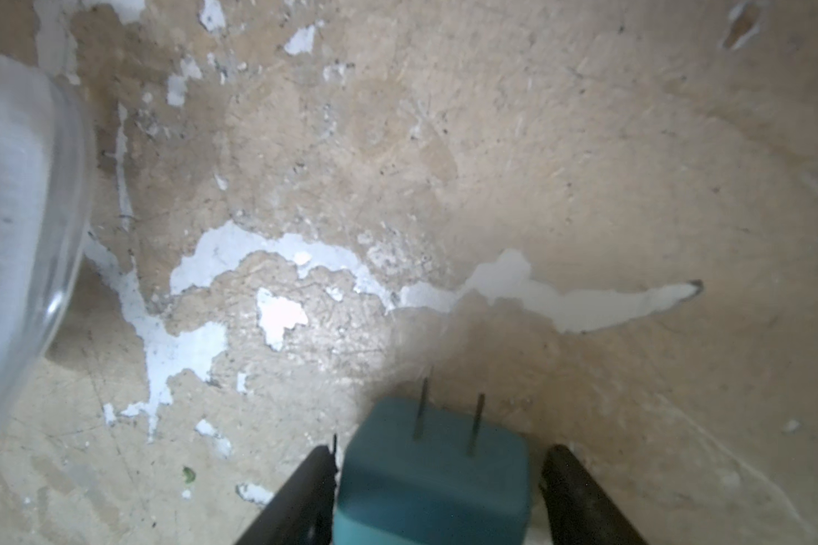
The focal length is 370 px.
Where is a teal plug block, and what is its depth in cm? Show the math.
Location: (431, 514)
Edges: (338, 492), (529, 502)
Size in the image = √((529 - 338)² + (502 - 492)²) = 191 px
Real size ≈ 4.0 cm
Depth = focal length × real size / size in the image = 370 × 4.0 / 191 = 7.7 cm
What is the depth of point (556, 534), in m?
0.088
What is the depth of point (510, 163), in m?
0.090
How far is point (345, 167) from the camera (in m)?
0.098
